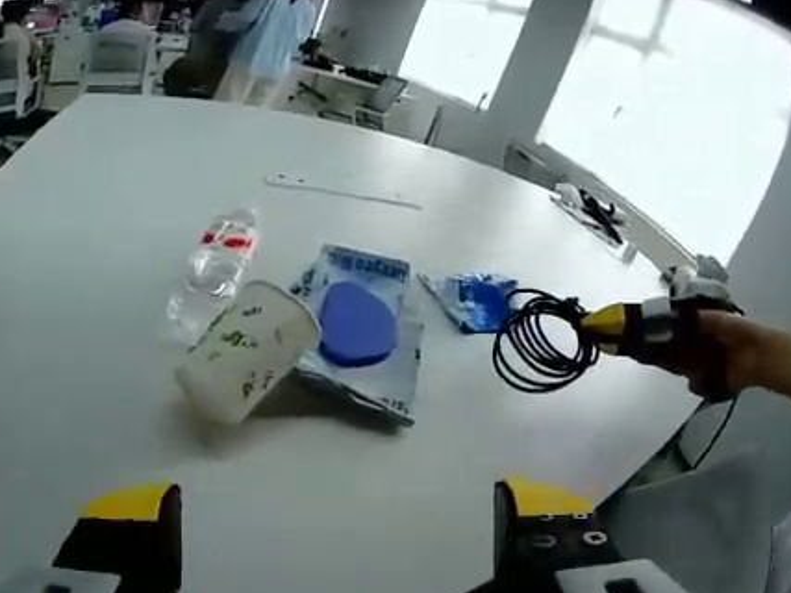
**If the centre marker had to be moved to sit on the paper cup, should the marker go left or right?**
left

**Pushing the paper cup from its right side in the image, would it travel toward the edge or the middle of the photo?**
the edge

